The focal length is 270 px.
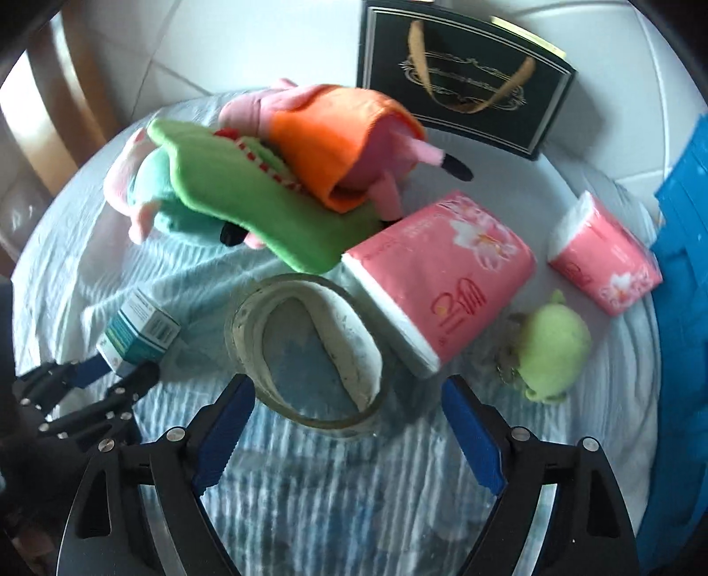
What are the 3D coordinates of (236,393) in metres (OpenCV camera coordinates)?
(-0.042, 0.034, 0.092)

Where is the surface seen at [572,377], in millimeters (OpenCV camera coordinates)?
(157, 52, 137)

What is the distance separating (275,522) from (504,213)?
1.113ft

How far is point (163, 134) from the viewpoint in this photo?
120 mm

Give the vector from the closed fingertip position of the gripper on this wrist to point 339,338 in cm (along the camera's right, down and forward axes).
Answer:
(-0.7, -1.4, 4.4)

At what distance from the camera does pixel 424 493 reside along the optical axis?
14.2 cm

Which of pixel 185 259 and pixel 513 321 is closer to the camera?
pixel 513 321

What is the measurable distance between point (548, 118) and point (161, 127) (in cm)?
43.4

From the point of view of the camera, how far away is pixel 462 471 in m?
0.15

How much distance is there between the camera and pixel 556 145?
0.35 meters

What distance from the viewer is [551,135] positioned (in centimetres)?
34.2

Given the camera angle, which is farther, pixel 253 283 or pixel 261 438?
pixel 253 283

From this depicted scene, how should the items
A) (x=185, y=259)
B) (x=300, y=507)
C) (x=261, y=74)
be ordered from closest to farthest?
(x=300, y=507), (x=185, y=259), (x=261, y=74)

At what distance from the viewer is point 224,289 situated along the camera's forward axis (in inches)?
7.71

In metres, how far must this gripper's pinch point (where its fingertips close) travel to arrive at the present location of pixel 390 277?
0.06

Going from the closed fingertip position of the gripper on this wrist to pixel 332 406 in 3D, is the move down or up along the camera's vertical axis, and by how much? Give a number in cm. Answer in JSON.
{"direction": "down", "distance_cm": 3.0}

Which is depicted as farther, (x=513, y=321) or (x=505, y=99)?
(x=505, y=99)

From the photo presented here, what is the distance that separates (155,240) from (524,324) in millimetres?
327

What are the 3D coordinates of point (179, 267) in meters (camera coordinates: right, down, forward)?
(-0.149, -0.030, 0.207)

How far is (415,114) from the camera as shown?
29.6 cm

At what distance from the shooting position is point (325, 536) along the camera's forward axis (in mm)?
127

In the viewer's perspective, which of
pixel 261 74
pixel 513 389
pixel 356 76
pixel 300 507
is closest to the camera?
pixel 300 507

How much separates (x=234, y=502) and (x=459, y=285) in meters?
0.20

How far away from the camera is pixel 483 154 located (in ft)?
0.97

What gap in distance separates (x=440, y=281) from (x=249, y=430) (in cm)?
15.1

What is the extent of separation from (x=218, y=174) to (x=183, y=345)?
0.414 feet

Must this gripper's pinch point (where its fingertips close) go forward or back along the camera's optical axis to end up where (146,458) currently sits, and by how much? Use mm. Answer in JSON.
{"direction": "back", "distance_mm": 76}
